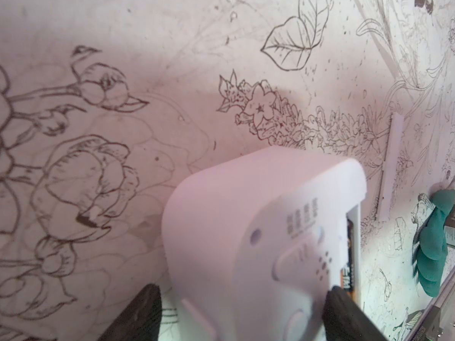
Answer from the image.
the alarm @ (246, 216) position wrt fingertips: right by 0.1 centimeters, up by 4.4 centimeters, back by 0.9 centimeters
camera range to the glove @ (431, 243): 32.8 centimeters
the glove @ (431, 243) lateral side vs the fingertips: right
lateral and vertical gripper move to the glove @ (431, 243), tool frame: right by 24.1 centimeters, down by 15.5 centimeters
